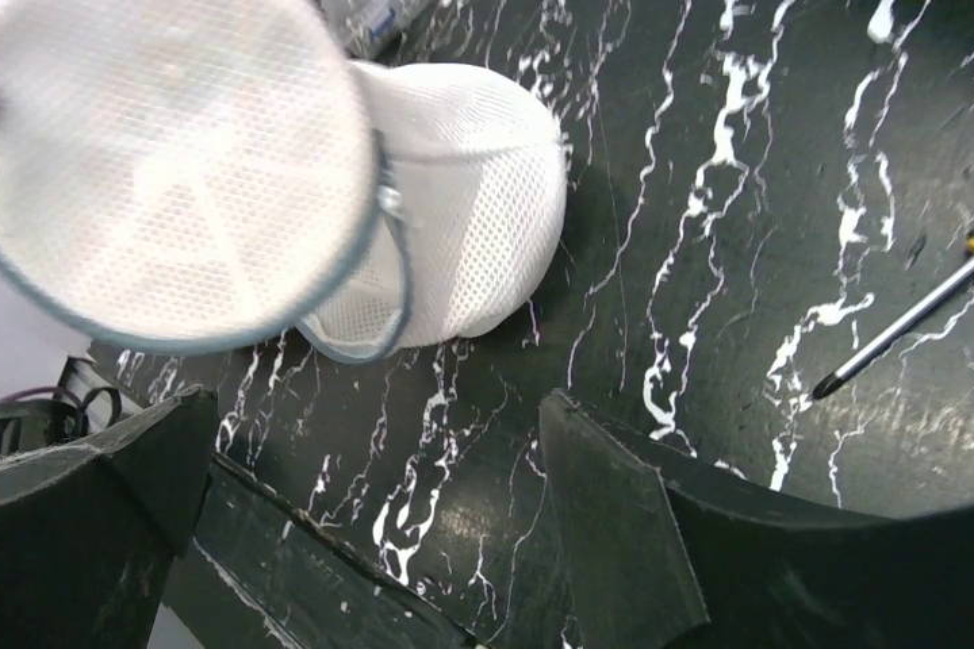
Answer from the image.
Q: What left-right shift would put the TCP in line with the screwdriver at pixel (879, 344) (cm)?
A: About 19.1 centimetres right, I think.
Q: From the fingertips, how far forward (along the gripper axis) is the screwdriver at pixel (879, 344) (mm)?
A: Roughly 55 millimetres.
